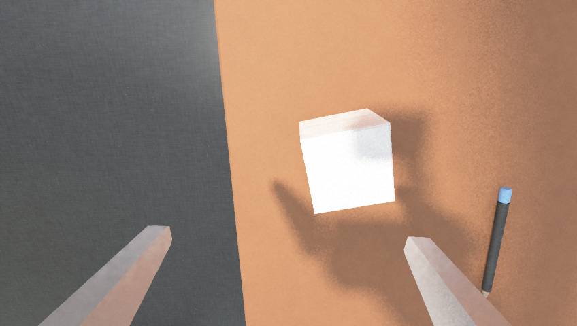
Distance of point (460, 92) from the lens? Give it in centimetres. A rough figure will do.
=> 17
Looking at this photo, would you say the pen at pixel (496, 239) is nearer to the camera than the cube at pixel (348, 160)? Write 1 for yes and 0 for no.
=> 0
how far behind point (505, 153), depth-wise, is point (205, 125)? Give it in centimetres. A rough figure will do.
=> 64
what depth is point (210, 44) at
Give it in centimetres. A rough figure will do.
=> 74
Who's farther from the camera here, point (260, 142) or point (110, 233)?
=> point (110, 233)
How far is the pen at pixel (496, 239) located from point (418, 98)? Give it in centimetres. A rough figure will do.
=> 14
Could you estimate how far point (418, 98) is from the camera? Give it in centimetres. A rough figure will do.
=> 17
